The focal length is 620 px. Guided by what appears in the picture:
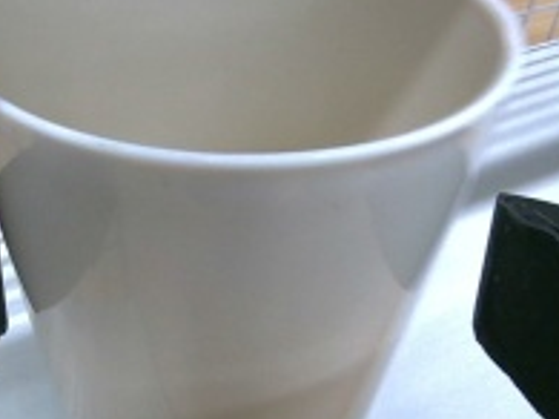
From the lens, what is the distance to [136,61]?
0.114 metres

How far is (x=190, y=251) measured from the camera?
6.4 centimetres

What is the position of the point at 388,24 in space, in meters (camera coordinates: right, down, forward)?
(0.017, -0.030, 0.105)

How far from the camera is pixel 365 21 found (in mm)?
108

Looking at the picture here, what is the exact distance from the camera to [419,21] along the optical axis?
0.327 feet

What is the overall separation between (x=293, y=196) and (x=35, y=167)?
0.027 metres

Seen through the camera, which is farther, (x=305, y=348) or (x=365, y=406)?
(x=365, y=406)

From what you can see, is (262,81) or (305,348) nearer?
(305,348)

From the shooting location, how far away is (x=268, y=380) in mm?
81

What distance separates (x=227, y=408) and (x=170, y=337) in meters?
0.017

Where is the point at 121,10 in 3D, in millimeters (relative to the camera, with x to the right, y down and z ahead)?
(-28, -35, 108)

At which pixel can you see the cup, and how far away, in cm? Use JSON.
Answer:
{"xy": [222, 248], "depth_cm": 6.3}

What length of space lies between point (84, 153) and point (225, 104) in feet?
0.228

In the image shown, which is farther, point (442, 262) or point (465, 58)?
point (442, 262)

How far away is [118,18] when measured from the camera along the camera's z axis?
0.354 ft

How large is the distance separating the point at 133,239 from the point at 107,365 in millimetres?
27

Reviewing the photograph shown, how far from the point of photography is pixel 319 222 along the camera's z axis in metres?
0.063

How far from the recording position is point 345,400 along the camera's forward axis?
0.313 feet
